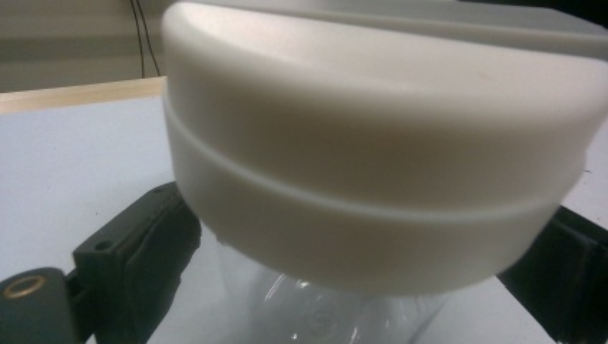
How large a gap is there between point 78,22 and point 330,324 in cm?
134.0

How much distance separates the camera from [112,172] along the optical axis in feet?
0.631

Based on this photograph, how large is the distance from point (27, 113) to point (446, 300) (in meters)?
0.311

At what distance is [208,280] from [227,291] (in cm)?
1.1

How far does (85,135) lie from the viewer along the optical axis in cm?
22.1

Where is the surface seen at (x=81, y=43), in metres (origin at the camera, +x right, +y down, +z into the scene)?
(-0.789, -0.455, 1.091)

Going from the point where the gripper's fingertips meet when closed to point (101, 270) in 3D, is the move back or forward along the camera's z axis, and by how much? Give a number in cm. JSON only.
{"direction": "back", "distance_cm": 5.3}

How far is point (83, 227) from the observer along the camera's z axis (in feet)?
0.522

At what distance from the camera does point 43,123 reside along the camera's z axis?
0.228 metres

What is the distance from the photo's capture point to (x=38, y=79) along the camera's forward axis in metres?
1.085

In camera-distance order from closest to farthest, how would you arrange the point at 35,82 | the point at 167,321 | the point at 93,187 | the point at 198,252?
the point at 167,321, the point at 198,252, the point at 93,187, the point at 35,82

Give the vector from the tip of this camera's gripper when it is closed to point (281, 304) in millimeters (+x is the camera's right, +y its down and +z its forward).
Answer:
(-19, 50, 21)

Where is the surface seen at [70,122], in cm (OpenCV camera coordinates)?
(-17.6, -3.8, 23.3)

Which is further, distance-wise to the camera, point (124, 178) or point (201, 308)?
point (124, 178)

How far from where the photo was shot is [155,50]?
1235 millimetres

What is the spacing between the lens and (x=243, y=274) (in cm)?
14.5

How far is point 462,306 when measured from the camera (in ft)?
0.459

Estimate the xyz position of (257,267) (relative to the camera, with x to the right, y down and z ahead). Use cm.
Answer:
(-2.2, 4.5, 14.8)

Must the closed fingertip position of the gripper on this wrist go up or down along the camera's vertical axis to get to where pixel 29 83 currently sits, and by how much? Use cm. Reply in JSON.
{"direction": "up", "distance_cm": 31.7}

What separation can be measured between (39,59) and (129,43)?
11.35 inches

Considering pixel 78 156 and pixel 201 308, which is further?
pixel 78 156

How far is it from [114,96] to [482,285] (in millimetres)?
347

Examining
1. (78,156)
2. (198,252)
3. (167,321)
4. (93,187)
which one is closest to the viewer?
(167,321)

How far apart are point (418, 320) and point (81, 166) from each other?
211mm

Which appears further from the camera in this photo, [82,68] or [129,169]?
[82,68]

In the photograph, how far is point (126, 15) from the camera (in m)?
1.116

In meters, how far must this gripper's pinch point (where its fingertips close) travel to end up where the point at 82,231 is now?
0.132
